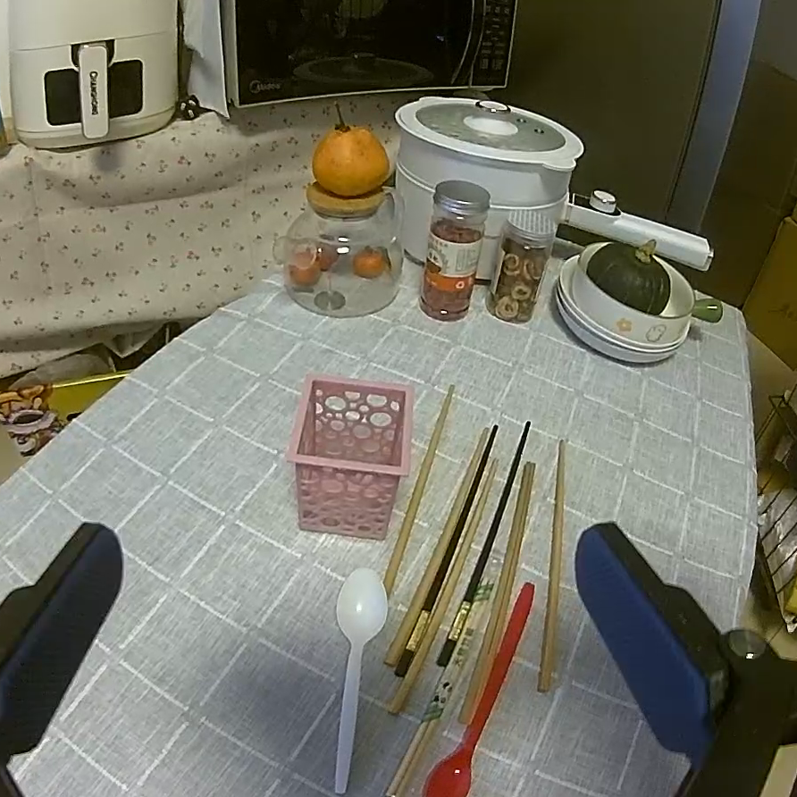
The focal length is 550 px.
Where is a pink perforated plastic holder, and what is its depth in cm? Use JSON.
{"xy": [343, 475], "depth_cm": 35.0}
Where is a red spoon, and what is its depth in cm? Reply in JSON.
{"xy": [448, 786], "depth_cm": 26.2}
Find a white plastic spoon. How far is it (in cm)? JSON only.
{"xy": [363, 596], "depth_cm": 36.8}
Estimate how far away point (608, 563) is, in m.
0.095
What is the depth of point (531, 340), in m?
0.587
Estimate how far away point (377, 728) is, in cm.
30.1
